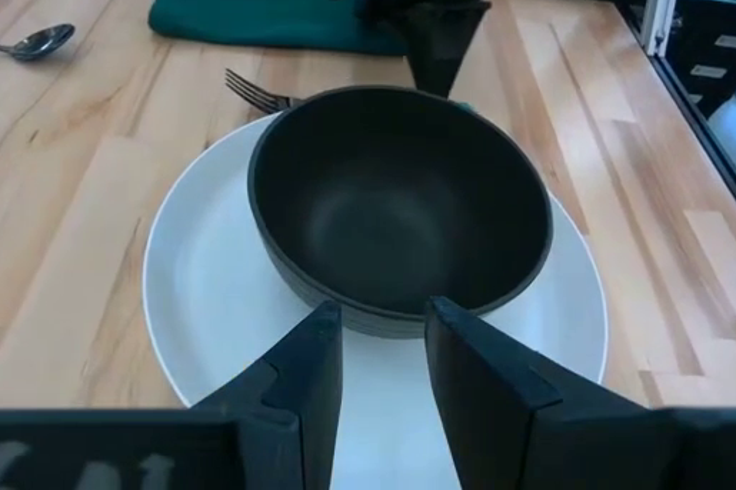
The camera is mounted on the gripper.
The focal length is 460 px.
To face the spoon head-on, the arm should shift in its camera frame up.
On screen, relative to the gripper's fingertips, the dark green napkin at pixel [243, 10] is higher.
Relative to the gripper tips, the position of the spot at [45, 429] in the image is lower.
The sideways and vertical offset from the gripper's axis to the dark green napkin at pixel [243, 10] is 10.0cm left and 10.8cm up.
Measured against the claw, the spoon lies left.
